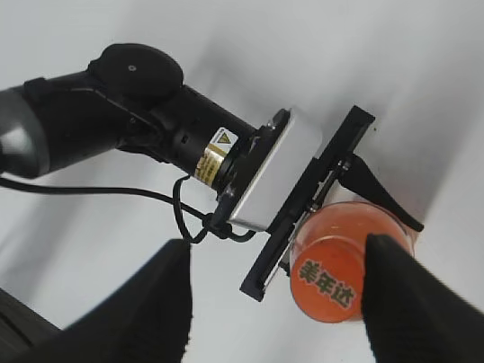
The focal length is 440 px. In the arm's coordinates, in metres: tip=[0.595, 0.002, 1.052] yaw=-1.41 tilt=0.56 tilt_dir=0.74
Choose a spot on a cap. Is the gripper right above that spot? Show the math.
Cap: at (330, 279)
Going straight down, the gripper lands at: (332, 240)
Gap right in the picture ~ -0.001 m
Gap up in the picture ~ -0.017 m
Picture right, in the arm's axes = (cos(yaw), sin(yaw)) = (cos(-1.41), sin(-1.41)) = (0.160, -0.987)
Picture up, in the arm's axes = (-sin(yaw), cos(yaw)) = (0.987, 0.160)
Move = gap right * picture right + gap up * picture up = -0.001 * (0.160, -0.987) + (-0.017) * (0.987, 0.160) = (-0.017, -0.002) m
Target = tip + move = (0.595, 0.002) + (-0.017, -0.002) = (0.578, 0.000) m
Distance to move = sqrt((-0.017)**2 + (-0.002)**2) = 0.017 m
Lined up (within 0.02 m)? 0.017 < 0.02, so yes
